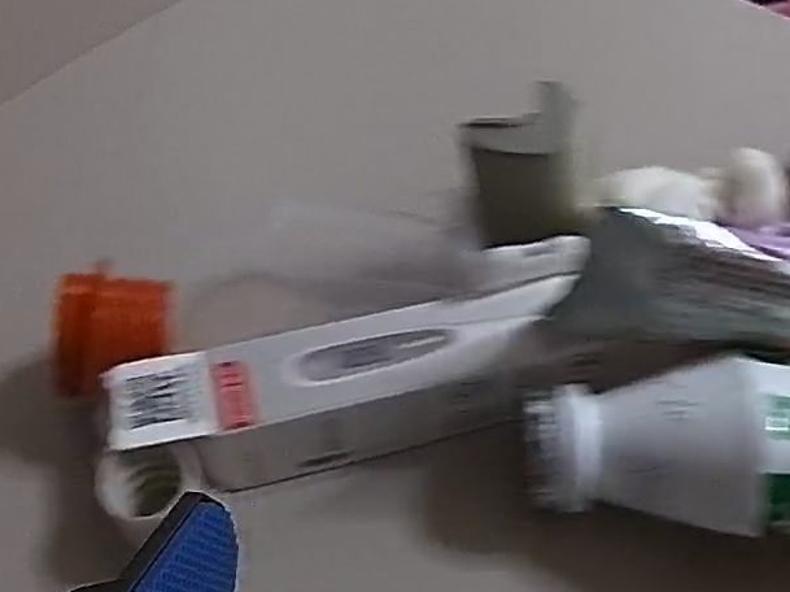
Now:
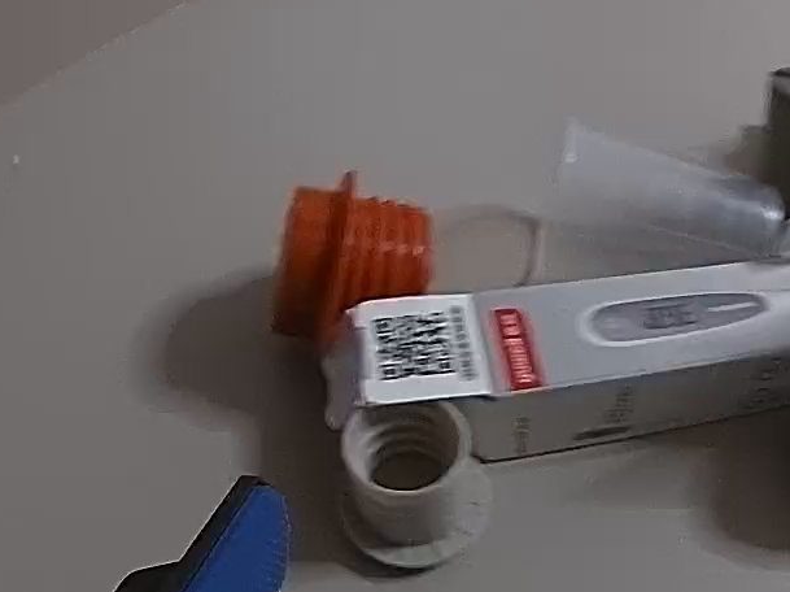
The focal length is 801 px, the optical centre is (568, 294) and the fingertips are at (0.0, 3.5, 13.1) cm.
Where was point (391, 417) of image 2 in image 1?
[141, 459]
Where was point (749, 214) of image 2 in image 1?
[446, 256]
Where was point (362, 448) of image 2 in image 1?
[119, 487]
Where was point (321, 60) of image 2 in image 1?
[116, 144]
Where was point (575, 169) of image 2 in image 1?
[280, 236]
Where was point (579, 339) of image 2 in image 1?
[284, 382]
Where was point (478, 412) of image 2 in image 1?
[207, 449]
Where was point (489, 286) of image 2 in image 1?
[225, 342]
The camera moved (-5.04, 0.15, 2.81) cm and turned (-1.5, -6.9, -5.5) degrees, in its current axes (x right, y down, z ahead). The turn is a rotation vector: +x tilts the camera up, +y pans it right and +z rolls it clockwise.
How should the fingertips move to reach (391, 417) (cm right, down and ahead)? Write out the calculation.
Match in image 1: (141, 459)
Lens distortion: too large to triangulate
Depth ≈ 15.2 cm
Right of the camera = (x - centre x) · depth / focal length = (391 - 568) · 15.2 / 801 = -3.4 cm
Down from the camera = (y - centre y) · depth / focal length = (417 - 294) · 15.2 / 801 = 2.3 cm
From the fingertips = (right, down, depth) - fingertips = (-3.4, 2.3, 15.2) - (0.0, 3.5, 13.1) = (-3.4, -1.2, 2.1) cm
If I closed now, would that point be between the fingertips? no
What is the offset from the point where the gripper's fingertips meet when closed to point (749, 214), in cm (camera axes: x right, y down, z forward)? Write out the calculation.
Match in image 1: (446, 256)
Lens distortion: small
Corrected for the turn = (446, 256) rotated by (1.5, 6.9, 5.5) degrees = (548, 229)
Shift in x = 548 - 749 = -201 px
Pixels from centre = 548 - 568 = -20 px
Depth = (focal length · move right - pixels from centre · move ahead) / shift = (801 · (-5.04) - (-20) · 2.81) / (-201) = (-4037.04 - (-56.2)) / (-201) = -3980.84 / (-201) = 19.8 cm
Right of the camera = (x - centre x) · depth / focal length = (749 - 568) · 19.8 / 801 = 4.5 cm
Down from the camera = (y - centre y) · depth / focal length = (214 - 294) · 19.8 / 801 = -2.0 cm
From the fingertips = (right, down, depth) - fingertips = (4.5, -2.0, 19.8) - (0.0, 3.5, 13.1) = (4.5, -5.5, 6.7) cm
If I closed now, would that point be between the fingertips? no
